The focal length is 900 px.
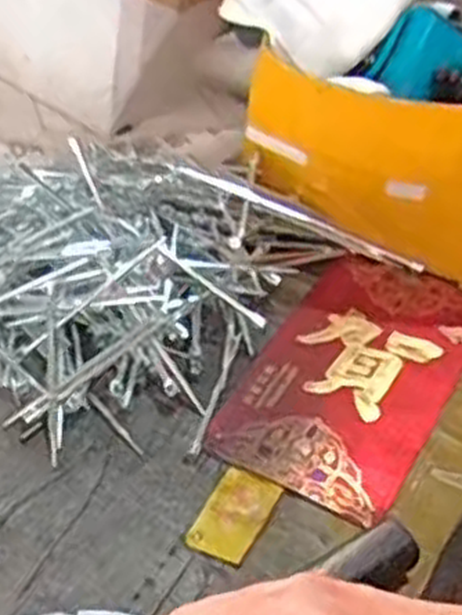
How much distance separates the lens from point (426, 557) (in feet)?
1.170

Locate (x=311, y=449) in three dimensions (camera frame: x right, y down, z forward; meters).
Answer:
(0.035, 0.062, 0.389)

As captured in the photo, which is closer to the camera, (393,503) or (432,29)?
(393,503)

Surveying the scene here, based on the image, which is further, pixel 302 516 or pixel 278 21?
pixel 278 21

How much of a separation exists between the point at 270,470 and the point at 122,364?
0.280ft

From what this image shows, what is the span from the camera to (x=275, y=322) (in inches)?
18.01

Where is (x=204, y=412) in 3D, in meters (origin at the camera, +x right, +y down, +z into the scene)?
(-0.012, 0.048, 0.404)

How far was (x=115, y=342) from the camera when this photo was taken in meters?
0.417

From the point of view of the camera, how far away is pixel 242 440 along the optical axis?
39.3 centimetres

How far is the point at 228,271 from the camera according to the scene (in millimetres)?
447

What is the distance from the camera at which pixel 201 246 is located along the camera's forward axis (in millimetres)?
471

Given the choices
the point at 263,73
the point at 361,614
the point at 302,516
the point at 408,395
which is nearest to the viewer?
the point at 361,614

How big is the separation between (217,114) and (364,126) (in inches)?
6.76

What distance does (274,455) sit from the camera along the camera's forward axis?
387mm

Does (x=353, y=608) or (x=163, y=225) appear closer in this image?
(x=353, y=608)

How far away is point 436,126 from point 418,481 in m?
0.165

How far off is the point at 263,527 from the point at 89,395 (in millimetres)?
102

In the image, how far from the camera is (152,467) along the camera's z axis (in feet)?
1.241

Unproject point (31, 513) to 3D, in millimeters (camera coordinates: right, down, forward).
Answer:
(-82, 84, 356)

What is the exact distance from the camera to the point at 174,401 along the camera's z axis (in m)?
0.405

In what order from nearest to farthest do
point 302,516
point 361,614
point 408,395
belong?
1. point 361,614
2. point 302,516
3. point 408,395

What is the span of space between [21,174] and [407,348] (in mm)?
209

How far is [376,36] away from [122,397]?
22.5 centimetres
